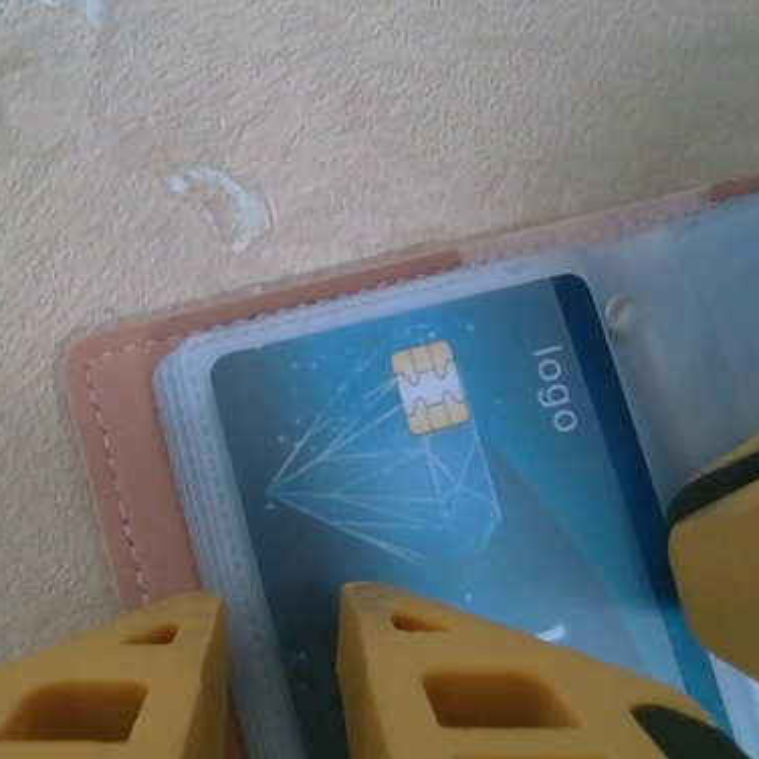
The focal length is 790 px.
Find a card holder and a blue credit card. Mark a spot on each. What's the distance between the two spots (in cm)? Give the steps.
Card holder: at (739, 307), depth ≈ 11.6 cm
Blue credit card: at (445, 451), depth ≈ 10.1 cm
Difference across the image ≈ 5.1 cm
Depth difference = 11.6 − 10.1 = 1.5 cm
Total distance = √(difference across the image² + depth difference²) = √(5.1² + 1.5²) = 5.3 cm
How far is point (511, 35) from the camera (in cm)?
12.5
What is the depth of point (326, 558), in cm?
9.8
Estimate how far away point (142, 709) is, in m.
0.066
